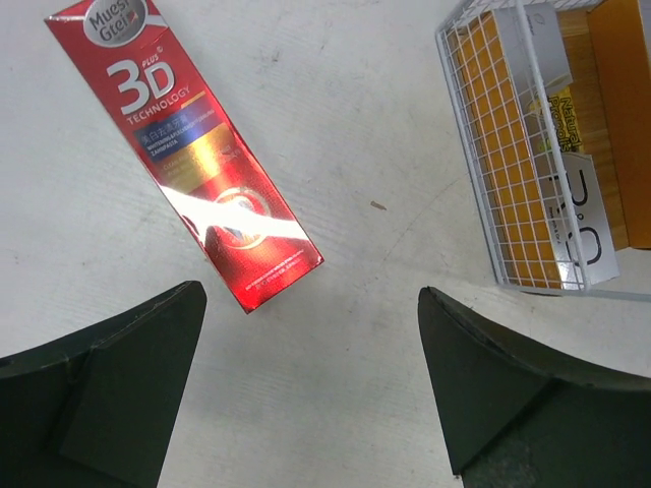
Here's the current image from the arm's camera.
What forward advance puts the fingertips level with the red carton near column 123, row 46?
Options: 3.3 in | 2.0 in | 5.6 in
5.6 in
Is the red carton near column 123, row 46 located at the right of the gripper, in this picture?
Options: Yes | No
No
